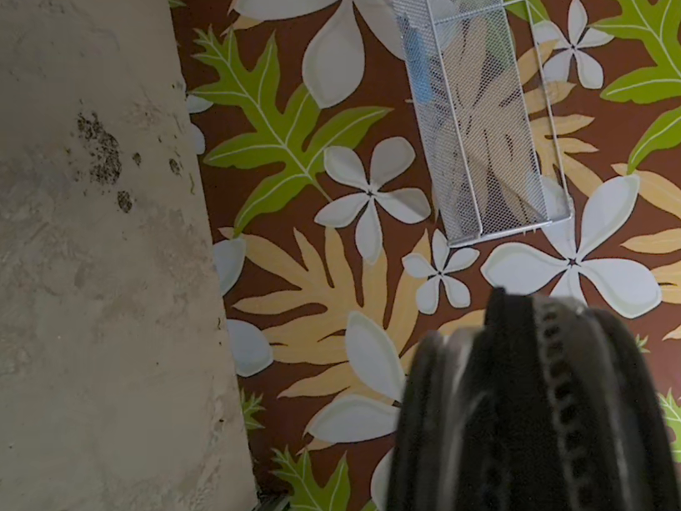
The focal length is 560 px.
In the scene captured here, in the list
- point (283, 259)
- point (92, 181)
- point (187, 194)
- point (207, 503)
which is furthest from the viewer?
point (283, 259)

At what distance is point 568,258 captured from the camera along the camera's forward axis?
25.70 inches

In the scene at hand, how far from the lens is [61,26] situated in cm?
55.1

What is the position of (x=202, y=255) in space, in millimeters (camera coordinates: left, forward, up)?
(137, 688, -2)

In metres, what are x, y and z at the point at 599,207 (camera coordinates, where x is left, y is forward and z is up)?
(-0.317, 0.639, 0.057)

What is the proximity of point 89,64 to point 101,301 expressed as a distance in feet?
0.63

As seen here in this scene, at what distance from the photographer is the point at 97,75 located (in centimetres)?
58.1

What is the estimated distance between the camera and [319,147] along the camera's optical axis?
751 mm

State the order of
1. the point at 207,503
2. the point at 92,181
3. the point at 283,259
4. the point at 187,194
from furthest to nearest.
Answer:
the point at 283,259 → the point at 187,194 → the point at 207,503 → the point at 92,181

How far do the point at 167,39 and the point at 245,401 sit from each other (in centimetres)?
41.0

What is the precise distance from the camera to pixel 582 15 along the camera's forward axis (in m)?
0.64

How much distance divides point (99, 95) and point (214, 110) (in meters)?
0.22

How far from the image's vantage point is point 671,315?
61.3 cm

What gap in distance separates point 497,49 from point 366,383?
42.7cm

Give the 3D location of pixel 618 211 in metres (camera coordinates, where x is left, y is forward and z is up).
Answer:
(-0.339, 0.632, 0.053)

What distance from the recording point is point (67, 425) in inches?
18.93

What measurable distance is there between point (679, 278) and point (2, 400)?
2.113ft

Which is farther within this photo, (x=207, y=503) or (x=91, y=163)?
(x=207, y=503)

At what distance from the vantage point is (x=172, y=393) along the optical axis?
1.967 ft

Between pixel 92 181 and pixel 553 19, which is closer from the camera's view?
pixel 92 181

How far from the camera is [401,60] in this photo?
0.72m

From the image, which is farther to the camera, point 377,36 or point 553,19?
point 377,36

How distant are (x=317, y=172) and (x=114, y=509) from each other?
405 millimetres
